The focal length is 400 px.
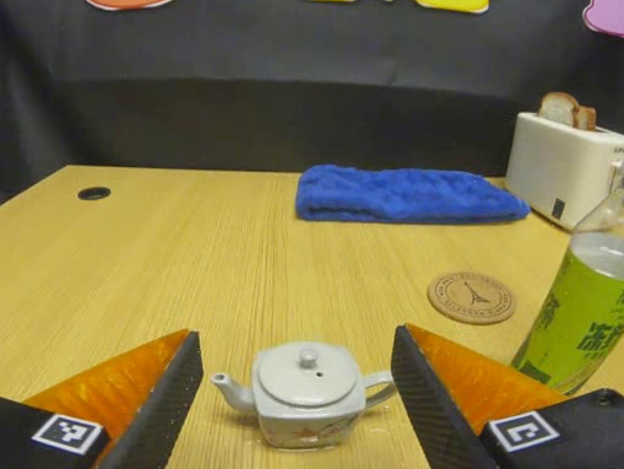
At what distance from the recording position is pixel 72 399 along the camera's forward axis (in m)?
0.087

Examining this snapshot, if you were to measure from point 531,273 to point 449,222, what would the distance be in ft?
0.505

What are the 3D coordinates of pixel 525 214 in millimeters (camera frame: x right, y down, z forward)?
(315, -23, 518)

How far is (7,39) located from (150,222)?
0.586 metres

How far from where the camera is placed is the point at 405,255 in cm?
43.8

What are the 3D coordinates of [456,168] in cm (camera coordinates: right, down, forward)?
(26.5, -12.8, 67.0)

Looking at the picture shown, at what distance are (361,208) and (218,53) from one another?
374 mm

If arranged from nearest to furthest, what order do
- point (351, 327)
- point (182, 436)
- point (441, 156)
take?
1. point (182, 436)
2. point (351, 327)
3. point (441, 156)

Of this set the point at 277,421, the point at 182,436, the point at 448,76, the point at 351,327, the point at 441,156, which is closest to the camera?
the point at 277,421

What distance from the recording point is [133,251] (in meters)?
0.409

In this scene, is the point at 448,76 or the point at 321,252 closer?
the point at 321,252

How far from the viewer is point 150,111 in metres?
0.614

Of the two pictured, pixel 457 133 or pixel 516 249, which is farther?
pixel 457 133

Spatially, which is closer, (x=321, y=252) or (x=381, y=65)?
(x=321, y=252)

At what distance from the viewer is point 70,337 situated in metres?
0.267

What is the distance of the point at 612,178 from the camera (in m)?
0.413

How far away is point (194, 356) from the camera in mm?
139

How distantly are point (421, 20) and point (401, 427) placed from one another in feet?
2.131

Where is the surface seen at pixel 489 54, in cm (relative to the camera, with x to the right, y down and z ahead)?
(32.0, -34.3, 56.9)

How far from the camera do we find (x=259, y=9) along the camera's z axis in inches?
21.40

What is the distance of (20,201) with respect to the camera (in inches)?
19.30

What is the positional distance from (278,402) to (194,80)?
1.936 ft

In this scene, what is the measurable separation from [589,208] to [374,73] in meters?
0.413
